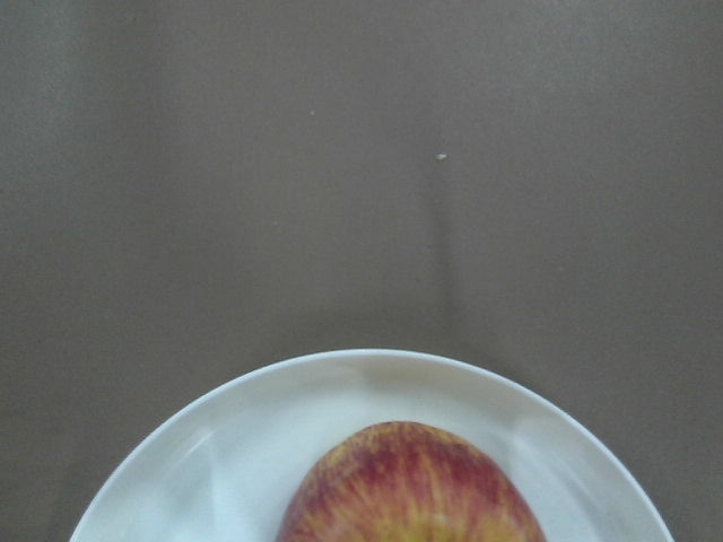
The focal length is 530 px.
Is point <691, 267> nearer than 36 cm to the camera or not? Yep.
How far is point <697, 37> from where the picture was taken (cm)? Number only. 18.0
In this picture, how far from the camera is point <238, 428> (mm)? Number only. 159
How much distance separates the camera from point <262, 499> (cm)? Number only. 16.1
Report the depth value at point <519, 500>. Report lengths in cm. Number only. 12.0
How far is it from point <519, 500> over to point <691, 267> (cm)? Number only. 10.6
